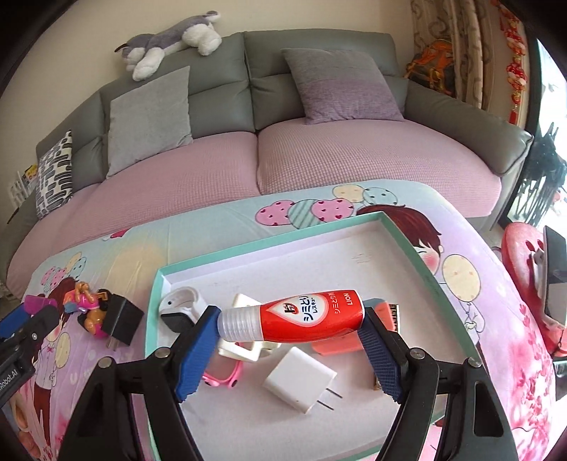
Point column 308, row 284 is zero centimetres above the work surface.
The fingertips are eight centimetres off the work surface.
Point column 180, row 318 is three centimetres above the work surface.
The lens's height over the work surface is twenty centimetres.
